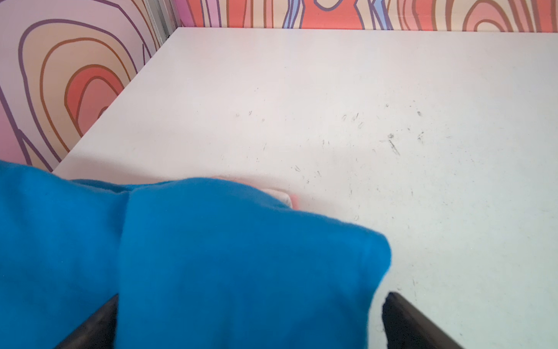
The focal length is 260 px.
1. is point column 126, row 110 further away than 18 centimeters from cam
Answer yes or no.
Yes
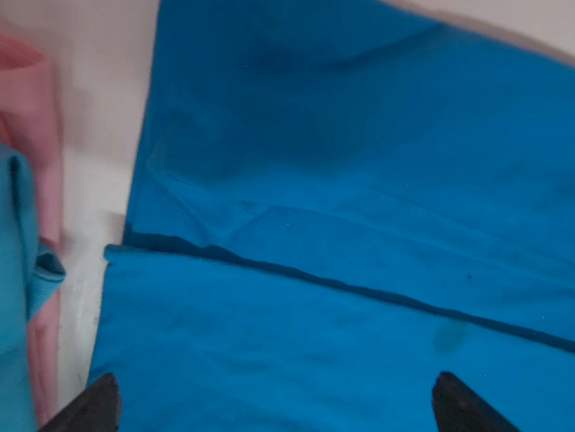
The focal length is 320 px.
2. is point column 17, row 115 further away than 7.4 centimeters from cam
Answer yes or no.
Yes
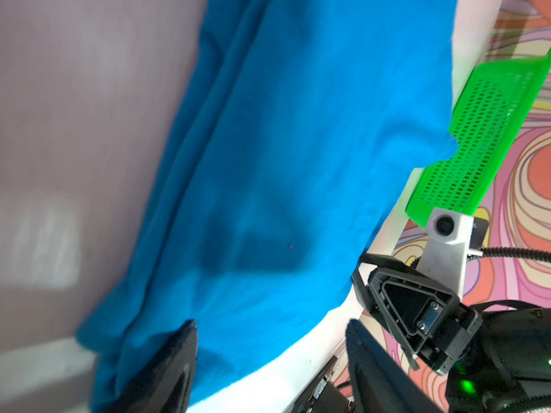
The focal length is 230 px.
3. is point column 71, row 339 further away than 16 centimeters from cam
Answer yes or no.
No
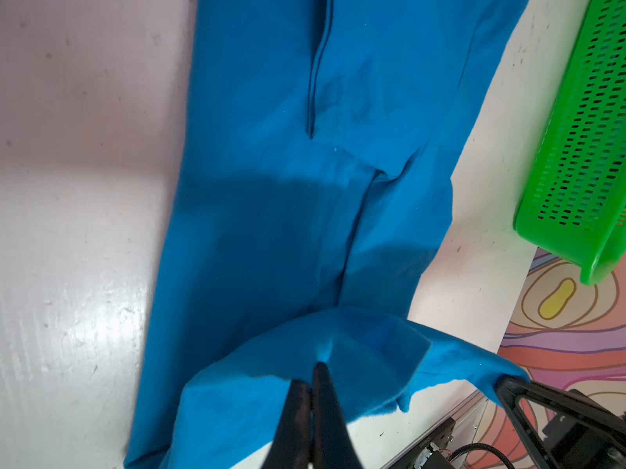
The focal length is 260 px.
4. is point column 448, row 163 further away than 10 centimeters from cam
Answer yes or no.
Yes
